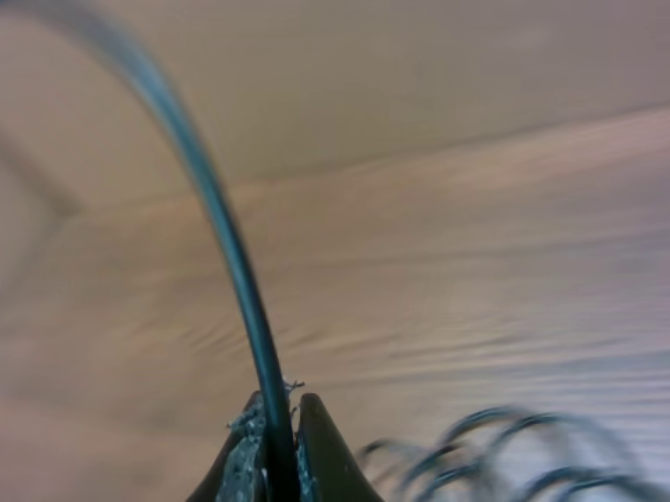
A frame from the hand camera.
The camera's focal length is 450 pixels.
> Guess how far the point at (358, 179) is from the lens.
0.589 metres
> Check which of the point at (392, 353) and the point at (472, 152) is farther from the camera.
the point at (472, 152)
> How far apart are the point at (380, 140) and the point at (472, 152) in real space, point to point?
0.111 metres
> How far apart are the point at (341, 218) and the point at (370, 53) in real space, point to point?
0.187 metres
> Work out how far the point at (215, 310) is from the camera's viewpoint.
0.545 metres
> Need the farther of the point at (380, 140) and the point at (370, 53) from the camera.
the point at (380, 140)
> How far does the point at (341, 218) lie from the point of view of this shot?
0.557 metres
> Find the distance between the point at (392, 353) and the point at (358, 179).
0.253 metres
